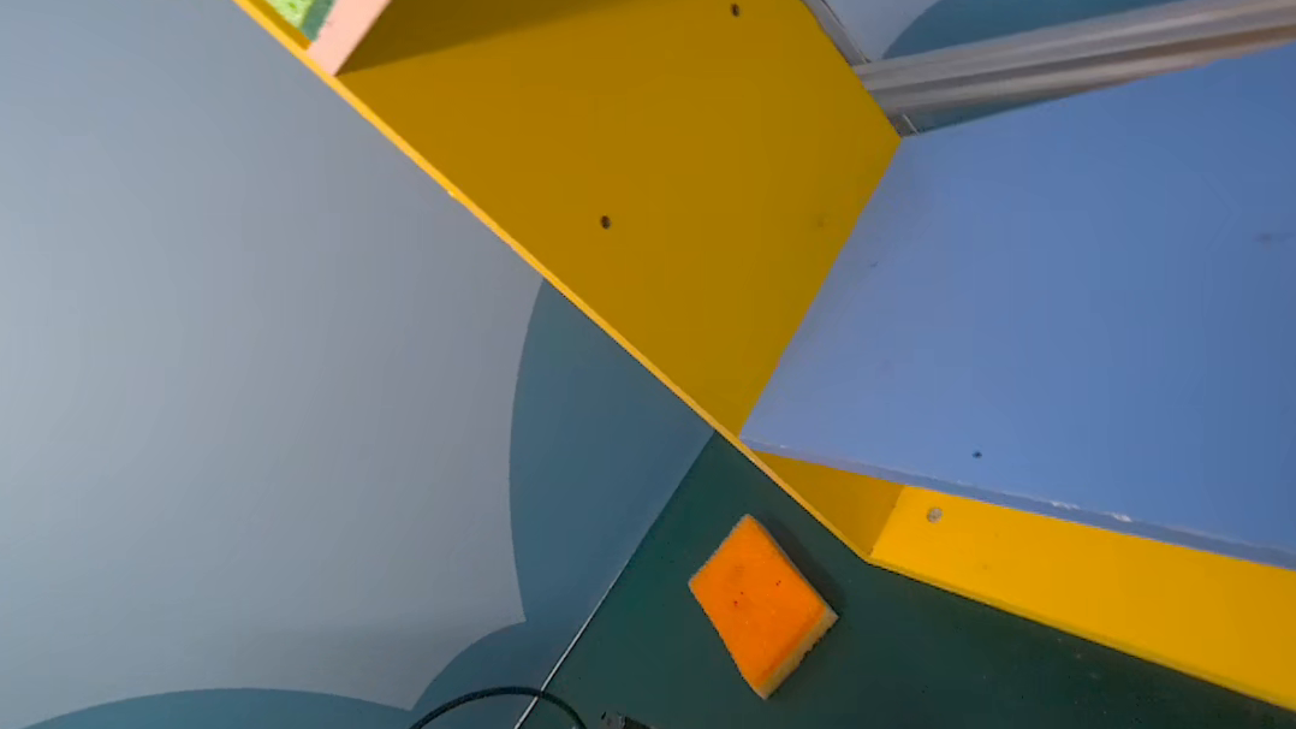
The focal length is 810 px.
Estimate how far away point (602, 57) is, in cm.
38.3
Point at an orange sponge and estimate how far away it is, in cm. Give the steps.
Position in the image: (750, 588)
Opposite edges: (721, 636), (798, 571)
Size in the image = √((798 − 721)² + (636 − 571)²) = 101 px
Real size ≈ 6.7 cm
Depth = focal length × real size ÷ size in the image = 810 × 6.7 ÷ 101 = 53.7 cm
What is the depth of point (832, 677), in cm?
50.1
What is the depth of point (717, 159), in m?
0.42
